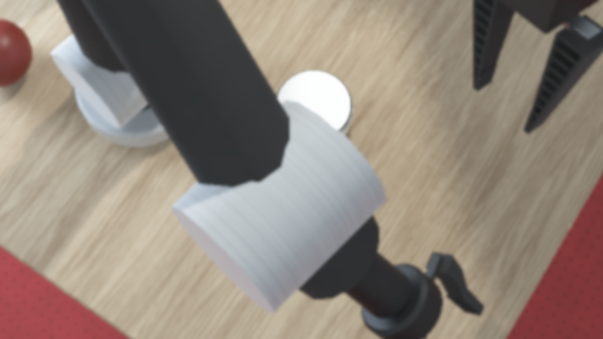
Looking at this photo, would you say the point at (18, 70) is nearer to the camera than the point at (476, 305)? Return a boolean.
False
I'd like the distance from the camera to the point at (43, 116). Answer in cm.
108.1 centimetres
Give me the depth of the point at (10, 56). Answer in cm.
103.9 centimetres
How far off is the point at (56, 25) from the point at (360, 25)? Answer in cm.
35.8 centimetres
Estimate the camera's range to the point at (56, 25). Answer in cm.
112.0 centimetres
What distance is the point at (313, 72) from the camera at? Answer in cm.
105.5 centimetres
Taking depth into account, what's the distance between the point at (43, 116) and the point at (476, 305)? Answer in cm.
53.0 centimetres
